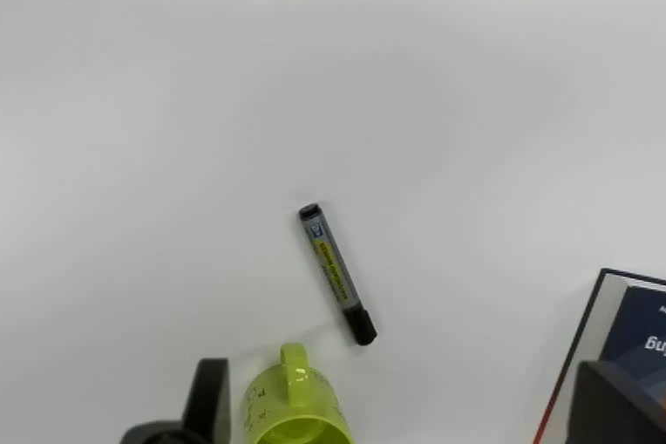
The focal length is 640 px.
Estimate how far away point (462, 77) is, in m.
0.490
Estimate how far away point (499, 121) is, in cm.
50.5
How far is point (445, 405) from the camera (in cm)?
58.8
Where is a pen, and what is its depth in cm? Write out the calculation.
Position in the image: (310, 214)
Opposite edges: (307, 206), (369, 344)
Size in pixels = sqrt((369 - 307)^2 + (344 - 206)^2) = 151 px
True size ≈ 12.9 cm
Distance from the camera = focal length * true size / size in pixels = 640 * 12.9 / 151 = 54.7 cm
